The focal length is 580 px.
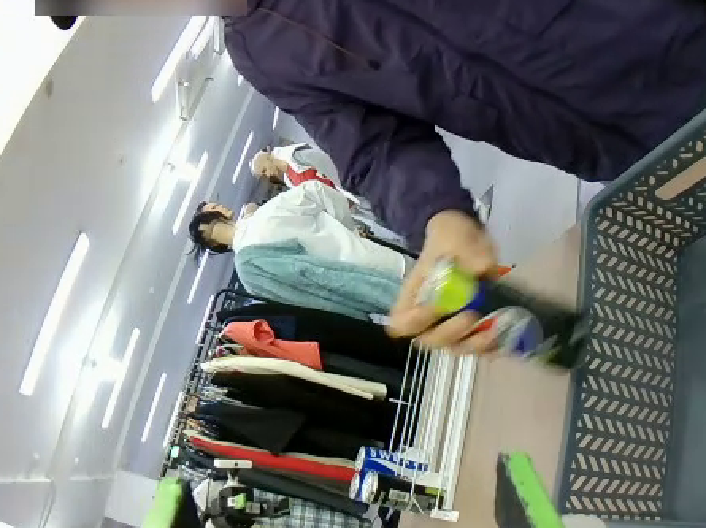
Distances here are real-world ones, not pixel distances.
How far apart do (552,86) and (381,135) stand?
9.16 inches

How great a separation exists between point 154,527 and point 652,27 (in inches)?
26.62

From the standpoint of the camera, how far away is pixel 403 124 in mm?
759

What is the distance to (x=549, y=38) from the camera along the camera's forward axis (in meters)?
0.600

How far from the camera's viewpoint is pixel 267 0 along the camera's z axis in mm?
665

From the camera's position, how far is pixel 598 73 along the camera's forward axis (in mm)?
613

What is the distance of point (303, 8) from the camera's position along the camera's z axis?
65.3 cm

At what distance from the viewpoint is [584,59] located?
0.605 m

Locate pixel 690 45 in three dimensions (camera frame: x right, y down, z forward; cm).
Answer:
(39.7, -26.1, 56.8)

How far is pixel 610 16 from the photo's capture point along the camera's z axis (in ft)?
1.854

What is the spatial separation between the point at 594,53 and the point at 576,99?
0.220 ft

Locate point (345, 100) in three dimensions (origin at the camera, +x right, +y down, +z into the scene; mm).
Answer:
(-10, -218, 751)

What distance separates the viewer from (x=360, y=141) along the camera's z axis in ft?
2.480
